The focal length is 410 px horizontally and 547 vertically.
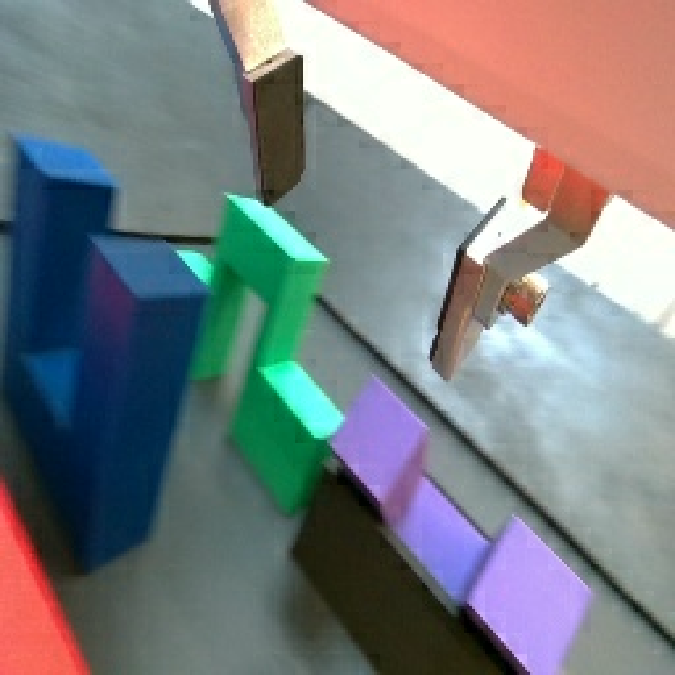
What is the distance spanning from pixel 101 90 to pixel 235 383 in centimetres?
24.2

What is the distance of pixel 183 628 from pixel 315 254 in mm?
155

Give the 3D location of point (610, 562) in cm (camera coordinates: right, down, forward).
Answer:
(23.5, 14.0, 34.2)

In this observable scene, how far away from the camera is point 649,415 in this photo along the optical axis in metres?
0.382

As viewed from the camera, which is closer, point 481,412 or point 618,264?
point 481,412

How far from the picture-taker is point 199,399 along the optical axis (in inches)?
10.74

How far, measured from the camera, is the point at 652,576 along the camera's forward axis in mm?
335

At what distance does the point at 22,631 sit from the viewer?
97 mm

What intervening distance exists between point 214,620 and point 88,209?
14.4 cm

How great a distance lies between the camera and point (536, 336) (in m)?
0.424

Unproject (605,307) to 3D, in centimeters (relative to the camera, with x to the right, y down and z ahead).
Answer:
(28.8, -2.6, 42.7)

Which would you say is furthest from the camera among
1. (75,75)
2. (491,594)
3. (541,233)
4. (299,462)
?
(75,75)

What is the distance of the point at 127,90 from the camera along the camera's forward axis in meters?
0.386

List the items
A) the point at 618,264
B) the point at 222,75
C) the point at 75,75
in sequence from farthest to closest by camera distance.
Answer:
the point at 618,264, the point at 222,75, the point at 75,75

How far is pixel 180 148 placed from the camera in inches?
16.90

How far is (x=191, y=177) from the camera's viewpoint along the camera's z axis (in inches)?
17.25

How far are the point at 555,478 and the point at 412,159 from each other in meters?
0.396

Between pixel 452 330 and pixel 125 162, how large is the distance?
1.185 ft

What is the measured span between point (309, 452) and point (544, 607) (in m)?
0.121

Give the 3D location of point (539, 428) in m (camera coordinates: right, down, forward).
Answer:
(0.199, 0.063, 0.390)

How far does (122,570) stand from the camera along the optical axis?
0.174m

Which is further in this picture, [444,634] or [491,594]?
[444,634]
